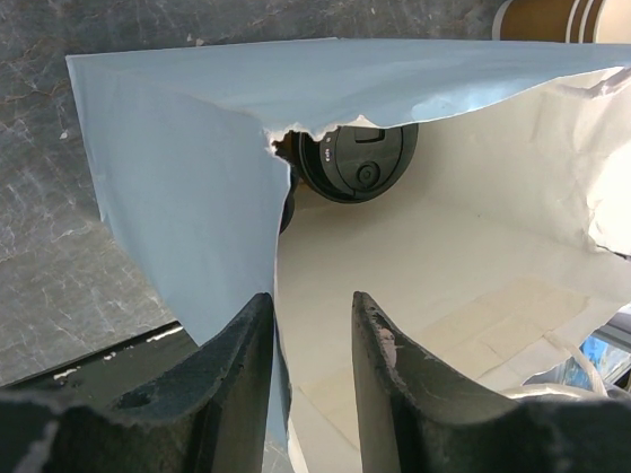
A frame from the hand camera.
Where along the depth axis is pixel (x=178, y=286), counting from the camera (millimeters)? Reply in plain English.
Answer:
Looking through the camera, pixel (x=178, y=286) is about 203 mm away.
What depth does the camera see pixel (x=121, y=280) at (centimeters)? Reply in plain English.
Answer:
In camera coordinates, pixel (x=121, y=280) has a depth of 36.2 cm.
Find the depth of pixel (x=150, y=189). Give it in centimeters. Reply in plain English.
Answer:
From the lens, pixel (x=150, y=189) is about 20.4 cm away.
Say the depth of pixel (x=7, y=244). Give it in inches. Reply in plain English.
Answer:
The distance between the lens and pixel (x=7, y=244) is 12.2 in.
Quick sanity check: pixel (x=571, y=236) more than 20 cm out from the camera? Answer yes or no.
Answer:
Yes
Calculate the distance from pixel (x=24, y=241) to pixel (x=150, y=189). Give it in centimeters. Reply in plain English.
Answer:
Going straight from pixel (x=24, y=241) to pixel (x=150, y=189) covers 16.5 cm.
